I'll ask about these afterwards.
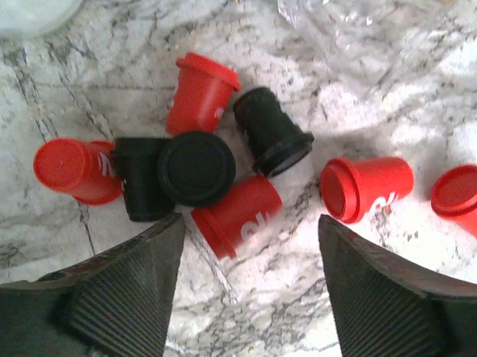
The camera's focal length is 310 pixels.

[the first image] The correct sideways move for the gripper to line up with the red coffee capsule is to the right.
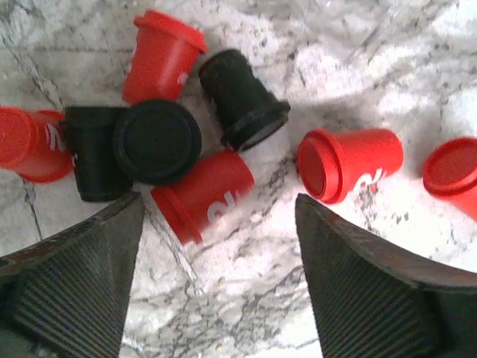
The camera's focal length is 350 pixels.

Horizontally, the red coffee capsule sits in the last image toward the right.
